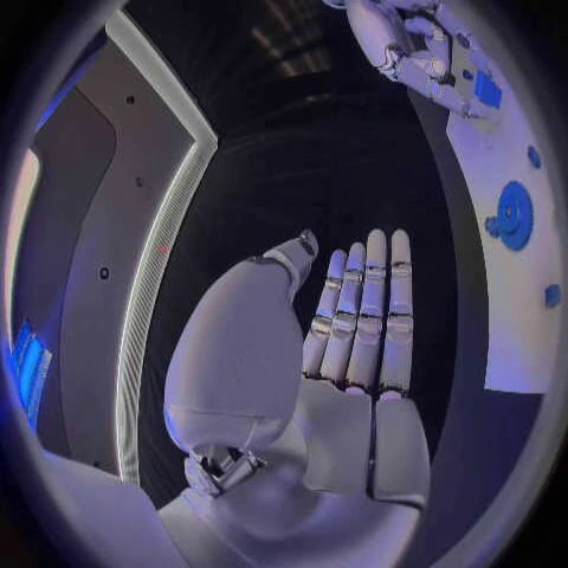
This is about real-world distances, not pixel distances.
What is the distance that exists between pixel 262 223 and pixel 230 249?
0.221 meters

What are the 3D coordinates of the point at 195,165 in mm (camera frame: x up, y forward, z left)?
(958, 1282, 906)

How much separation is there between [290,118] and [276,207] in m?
0.804

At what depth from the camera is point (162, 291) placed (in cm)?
108.3

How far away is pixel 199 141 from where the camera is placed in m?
1.263

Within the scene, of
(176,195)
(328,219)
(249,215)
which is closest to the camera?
(328,219)

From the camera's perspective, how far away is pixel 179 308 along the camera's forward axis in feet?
3.079

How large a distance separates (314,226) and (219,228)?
626 mm

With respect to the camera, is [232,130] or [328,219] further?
[232,130]

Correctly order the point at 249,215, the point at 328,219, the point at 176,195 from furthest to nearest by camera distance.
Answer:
the point at 176,195
the point at 249,215
the point at 328,219

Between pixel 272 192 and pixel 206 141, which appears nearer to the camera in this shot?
pixel 272 192

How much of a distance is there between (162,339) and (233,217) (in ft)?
2.878

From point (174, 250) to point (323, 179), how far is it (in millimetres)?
1242

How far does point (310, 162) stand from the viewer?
2.705 feet

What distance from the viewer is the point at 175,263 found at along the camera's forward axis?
110.0 cm

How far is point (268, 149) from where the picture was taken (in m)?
1.023

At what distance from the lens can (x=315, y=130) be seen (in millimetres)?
898

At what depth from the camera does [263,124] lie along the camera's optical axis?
1188 mm

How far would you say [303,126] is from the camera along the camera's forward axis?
96.3 centimetres

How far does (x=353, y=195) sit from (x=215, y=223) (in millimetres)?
861

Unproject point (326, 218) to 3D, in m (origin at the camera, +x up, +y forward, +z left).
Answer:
(0.241, 0.692, -0.180)

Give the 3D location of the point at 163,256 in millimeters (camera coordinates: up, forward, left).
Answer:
(197, 1145, 1068)

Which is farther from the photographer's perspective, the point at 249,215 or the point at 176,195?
the point at 176,195
